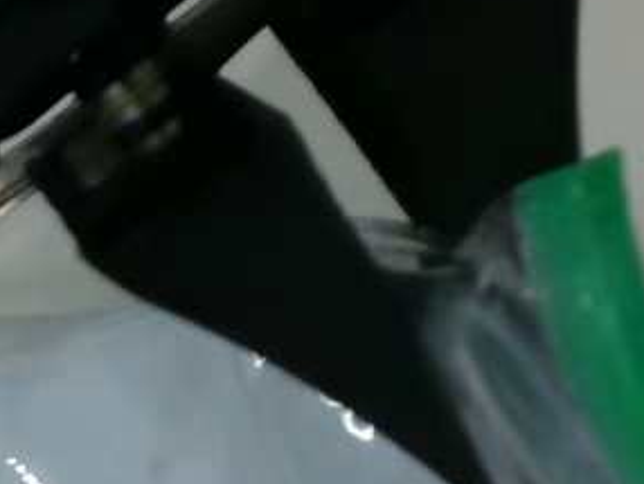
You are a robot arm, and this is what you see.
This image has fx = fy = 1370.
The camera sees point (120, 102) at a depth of 14.4cm.
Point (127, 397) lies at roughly 33.2cm from the camera.
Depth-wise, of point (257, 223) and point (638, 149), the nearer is point (257, 223).
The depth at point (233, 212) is 15.0cm.
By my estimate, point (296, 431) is 31.0cm from the camera.
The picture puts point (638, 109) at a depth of 32.5cm.
